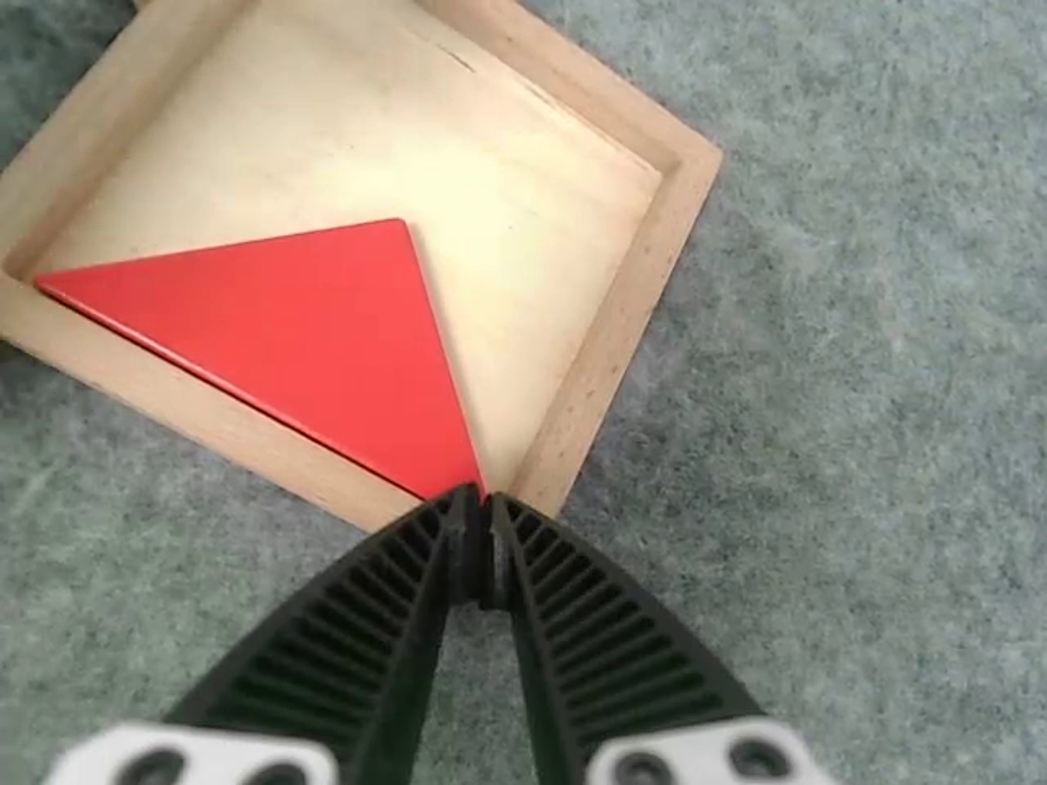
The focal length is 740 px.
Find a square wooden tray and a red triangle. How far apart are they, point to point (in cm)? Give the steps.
Square wooden tray: pixel (231, 121), depth ≈ 15.5 cm
Red triangle: pixel (311, 326), depth ≈ 14.3 cm
Gap in the image plane ≈ 4.8 cm
Depth gap = 15.5 − 14.3 = 1.2 cm
Distance = √(gap in the image plane² + depth gap²) = √(4.8² + 1.2²) = 4.9 cm
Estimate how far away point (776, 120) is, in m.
0.204
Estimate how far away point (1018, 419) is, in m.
0.214
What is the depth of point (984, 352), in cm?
21.4
